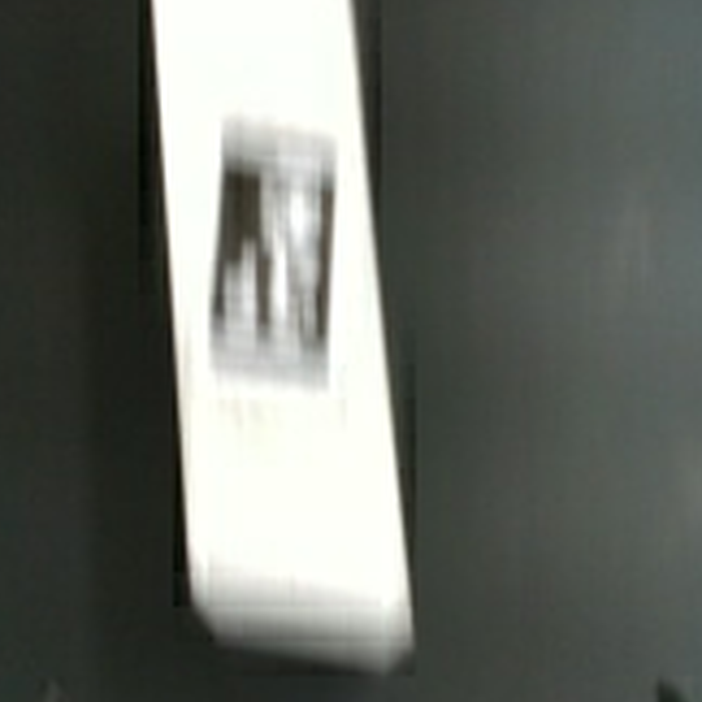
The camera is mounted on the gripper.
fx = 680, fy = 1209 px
Prompt: depth of pixel (439, 32)
Give it in mm. Digits only.
Response: 166

Prompt: What's the range from the camera to pixel (58, 665) in mm? Digits only.
Response: 134

Prompt: What's the camera's distance to pixel (67, 231) in mm? Digits only.
Response: 150

Prompt: camera to pixel (41, 392) distance pls
Give it in mm. Digits only.
Response: 143

Prompt: Estimate the distance between the camera and pixel (431, 695). Give it in mm. Digits only.
Response: 138

Prompt: Find the depth of pixel (54, 426). Give it in mm. Digits only.
Response: 142

